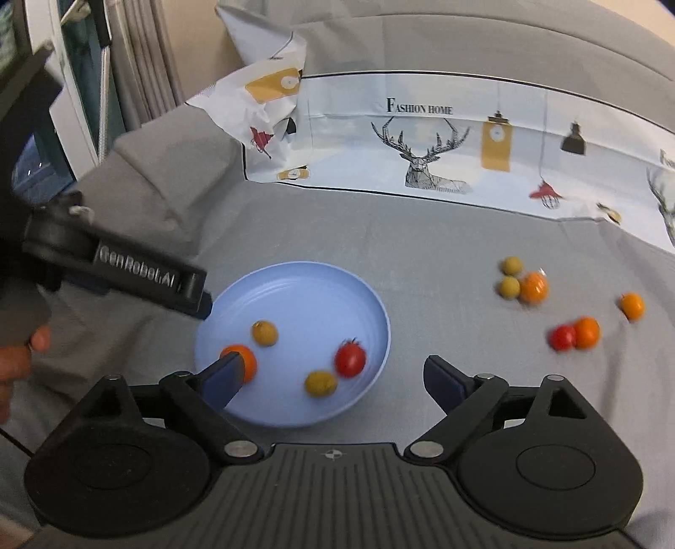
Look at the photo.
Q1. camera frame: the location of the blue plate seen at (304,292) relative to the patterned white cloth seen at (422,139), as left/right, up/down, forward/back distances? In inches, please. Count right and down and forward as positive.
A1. [-8.1, +11.4, -7.8]

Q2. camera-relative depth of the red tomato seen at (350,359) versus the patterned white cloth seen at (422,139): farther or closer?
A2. closer

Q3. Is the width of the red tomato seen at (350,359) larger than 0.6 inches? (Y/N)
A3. Y

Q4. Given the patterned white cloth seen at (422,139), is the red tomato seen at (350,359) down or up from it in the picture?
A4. down

